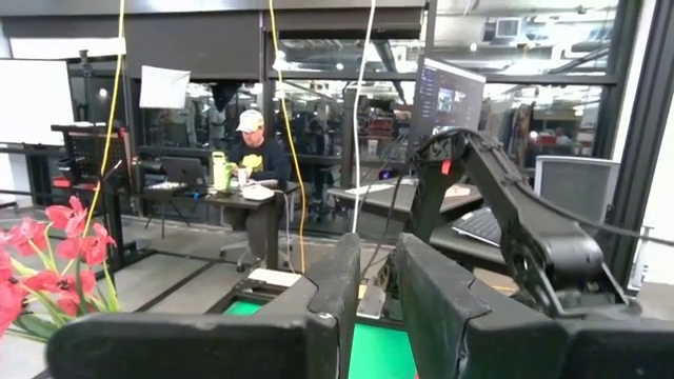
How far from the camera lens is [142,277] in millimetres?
2627

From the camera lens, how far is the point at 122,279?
2.579 meters

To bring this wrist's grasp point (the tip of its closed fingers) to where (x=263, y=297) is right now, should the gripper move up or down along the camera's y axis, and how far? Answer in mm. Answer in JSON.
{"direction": "down", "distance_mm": 218}

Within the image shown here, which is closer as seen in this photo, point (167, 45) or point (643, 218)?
point (643, 218)

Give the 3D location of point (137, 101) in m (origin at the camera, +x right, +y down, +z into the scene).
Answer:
(-2.149, -0.972, 3.596)

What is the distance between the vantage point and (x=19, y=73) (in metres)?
3.380

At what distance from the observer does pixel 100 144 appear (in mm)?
2200

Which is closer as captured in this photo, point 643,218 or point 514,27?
point 643,218

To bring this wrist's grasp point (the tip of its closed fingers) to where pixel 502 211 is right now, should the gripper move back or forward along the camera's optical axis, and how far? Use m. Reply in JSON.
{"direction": "forward", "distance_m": 0.271}

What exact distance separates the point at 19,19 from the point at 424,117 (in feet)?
14.830

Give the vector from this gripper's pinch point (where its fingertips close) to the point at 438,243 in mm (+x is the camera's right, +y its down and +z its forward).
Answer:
(296, 138, 951)

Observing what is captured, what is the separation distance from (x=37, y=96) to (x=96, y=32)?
874 mm

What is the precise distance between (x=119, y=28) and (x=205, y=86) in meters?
0.975

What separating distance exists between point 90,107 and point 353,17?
281.8cm

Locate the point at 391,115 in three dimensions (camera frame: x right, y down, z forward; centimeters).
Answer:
(51.9, -78.9, 346.0)

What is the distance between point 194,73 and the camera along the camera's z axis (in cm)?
349.3

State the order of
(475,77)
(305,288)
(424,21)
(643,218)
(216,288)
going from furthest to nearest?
(424,21) > (216,288) > (475,77) > (643,218) > (305,288)

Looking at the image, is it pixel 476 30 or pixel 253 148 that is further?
pixel 476 30

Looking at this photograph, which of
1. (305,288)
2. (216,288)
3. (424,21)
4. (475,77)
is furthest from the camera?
(424,21)

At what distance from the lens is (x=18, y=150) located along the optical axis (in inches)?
137.12

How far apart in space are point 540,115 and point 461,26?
1.179 meters

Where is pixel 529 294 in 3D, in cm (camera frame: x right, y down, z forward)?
(18.5, 9.9, 33.1)

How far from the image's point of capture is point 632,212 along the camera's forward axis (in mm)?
550

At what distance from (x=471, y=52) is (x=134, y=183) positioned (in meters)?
3.230

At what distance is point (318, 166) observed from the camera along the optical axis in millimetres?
3601

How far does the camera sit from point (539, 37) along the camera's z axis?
3.310 meters

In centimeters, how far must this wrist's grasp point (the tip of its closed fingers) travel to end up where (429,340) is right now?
4.1
